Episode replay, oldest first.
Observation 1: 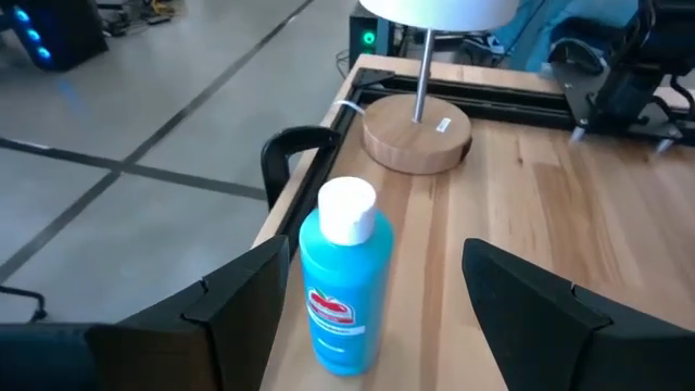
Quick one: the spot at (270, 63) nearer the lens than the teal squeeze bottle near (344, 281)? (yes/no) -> No
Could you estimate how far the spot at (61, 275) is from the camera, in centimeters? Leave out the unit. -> 131
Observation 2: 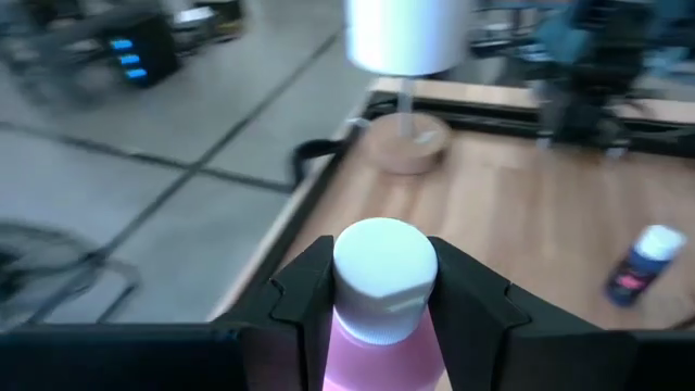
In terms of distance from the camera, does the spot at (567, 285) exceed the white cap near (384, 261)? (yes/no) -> Yes
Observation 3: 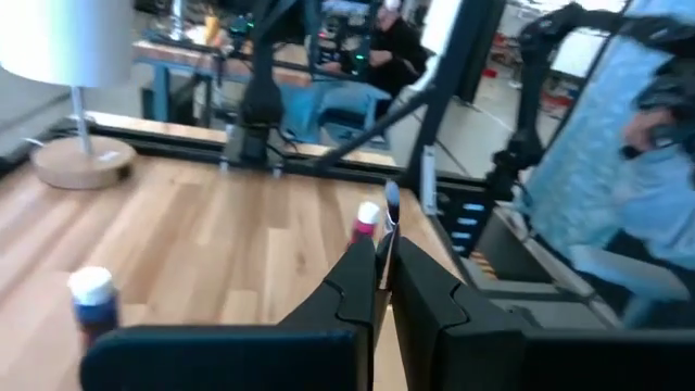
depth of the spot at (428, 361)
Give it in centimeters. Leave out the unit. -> 6
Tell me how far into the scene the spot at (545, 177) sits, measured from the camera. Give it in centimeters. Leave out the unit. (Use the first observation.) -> 42
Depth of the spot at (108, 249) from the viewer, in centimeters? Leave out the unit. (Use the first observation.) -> 139
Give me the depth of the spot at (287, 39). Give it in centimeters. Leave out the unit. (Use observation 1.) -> 304
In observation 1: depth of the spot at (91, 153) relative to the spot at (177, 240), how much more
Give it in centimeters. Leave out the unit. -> 43
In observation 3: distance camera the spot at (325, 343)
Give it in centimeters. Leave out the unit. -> 3
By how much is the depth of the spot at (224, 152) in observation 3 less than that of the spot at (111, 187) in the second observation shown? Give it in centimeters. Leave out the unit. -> 132
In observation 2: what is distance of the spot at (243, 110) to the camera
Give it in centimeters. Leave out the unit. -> 261
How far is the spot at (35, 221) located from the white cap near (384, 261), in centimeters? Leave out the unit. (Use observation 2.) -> 248
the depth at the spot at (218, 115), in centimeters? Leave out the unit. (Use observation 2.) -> 257
